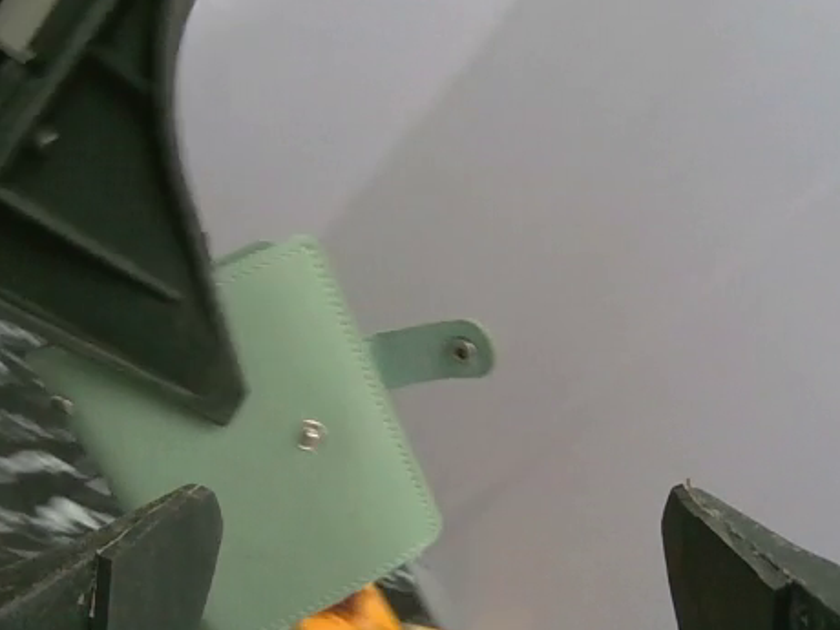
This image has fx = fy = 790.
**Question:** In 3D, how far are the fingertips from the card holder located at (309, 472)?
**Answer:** ~9.0 cm

